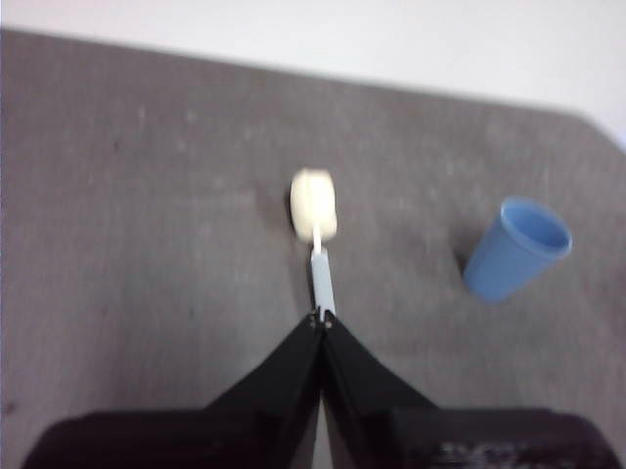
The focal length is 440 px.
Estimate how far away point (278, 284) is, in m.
0.464
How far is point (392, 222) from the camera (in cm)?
59.1
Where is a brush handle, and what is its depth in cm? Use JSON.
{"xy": [320, 268], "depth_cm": 46.6}
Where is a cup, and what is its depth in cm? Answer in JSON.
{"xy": [526, 238], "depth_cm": 48.8}
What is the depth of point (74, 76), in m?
0.612
